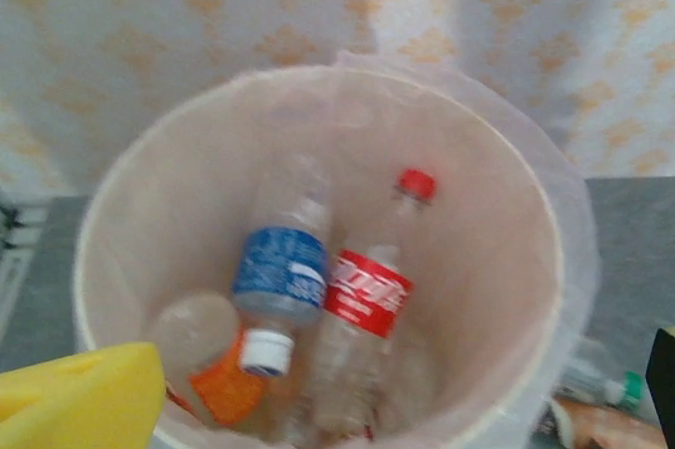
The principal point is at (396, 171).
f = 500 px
**Could you estimate the x, y, z coordinates of the orange label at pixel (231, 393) relative to the camera? I'd like them in meters, and the axes are x right, y up, z backward.**
-0.108, -0.144, -0.319

